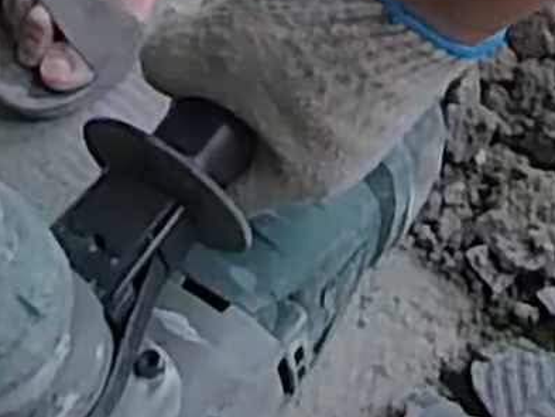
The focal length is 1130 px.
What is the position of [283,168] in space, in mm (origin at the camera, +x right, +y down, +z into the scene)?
(2, -13, 385)

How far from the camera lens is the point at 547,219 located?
0.630 meters

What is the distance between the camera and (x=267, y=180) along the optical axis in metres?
0.390

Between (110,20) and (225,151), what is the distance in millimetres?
338

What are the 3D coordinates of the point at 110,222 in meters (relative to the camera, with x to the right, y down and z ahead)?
(-0.052, 0.004, 0.366)

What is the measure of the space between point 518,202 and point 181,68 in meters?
0.324

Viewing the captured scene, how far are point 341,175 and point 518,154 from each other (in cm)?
31.7

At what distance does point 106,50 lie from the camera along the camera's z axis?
0.703 metres

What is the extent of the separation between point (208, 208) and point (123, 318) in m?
0.044

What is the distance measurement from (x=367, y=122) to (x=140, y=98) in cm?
37.5

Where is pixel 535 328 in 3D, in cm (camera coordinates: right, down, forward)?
(14.5, 6.8, 62.5)

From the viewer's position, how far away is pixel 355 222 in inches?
18.60

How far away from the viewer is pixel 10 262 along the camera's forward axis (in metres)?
0.282

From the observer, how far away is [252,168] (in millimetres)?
389

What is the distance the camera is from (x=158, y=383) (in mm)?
384

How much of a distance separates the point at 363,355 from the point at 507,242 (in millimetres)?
103

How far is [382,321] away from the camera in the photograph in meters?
0.636

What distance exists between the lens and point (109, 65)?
2.318 feet
